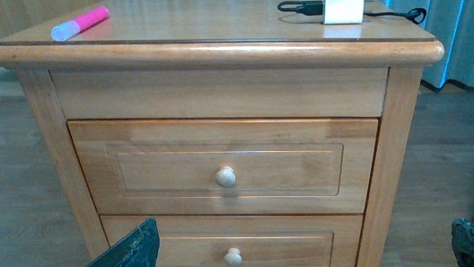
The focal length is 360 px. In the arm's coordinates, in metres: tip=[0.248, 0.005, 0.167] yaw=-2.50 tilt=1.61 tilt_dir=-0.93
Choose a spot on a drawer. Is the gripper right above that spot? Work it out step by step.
Drawer: pixel (162, 165)
Spot straight below the gripper: below the image
Gap right in the image ≈ -0.151 m
Gap up in the image ≈ 0.310 m
Image right, in the arm's axes = (cos(yaw), sin(yaw)) = (cos(-2.50), sin(-2.50)) = (-0.801, -0.598)
Image up, in the arm's axes = (-sin(yaw), cos(yaw)) = (0.598, -0.801)
Move = gap right × image right + gap up × image up = -0.151 × (-0.801, -0.598) + 0.310 × (0.598, -0.801) = (0.306, -0.158) m
Target = tip + move = (0.248, 0.005) + (0.306, -0.158) = (0.554, -0.153) m
Distance to move = √(0.306² + (-0.158)²) = 0.344 m
Lined up (within 0.02 m)? 0.344 ≥ 0.02, so no
